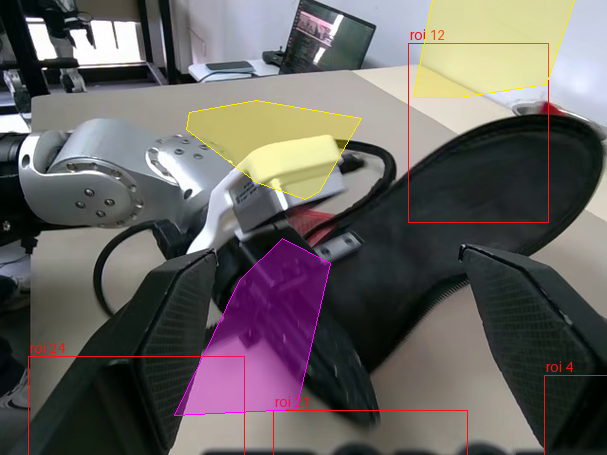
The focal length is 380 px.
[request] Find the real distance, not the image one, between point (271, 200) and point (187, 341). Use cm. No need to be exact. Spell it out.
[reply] Eight centimetres
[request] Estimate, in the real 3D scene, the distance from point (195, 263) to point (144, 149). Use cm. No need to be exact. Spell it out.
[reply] Sixteen centimetres
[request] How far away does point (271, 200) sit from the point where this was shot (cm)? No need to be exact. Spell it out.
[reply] Fifteen centimetres
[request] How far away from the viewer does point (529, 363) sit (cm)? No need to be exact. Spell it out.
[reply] Seven centimetres
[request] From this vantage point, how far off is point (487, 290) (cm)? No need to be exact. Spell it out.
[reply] Nine centimetres
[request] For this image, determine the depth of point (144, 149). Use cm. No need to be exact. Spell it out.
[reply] Twenty-three centimetres
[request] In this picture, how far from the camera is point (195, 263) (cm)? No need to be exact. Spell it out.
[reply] Nine centimetres
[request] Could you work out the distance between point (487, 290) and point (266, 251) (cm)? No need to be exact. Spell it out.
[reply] Twelve centimetres
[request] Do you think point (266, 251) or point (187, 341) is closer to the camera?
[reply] Point (187, 341)
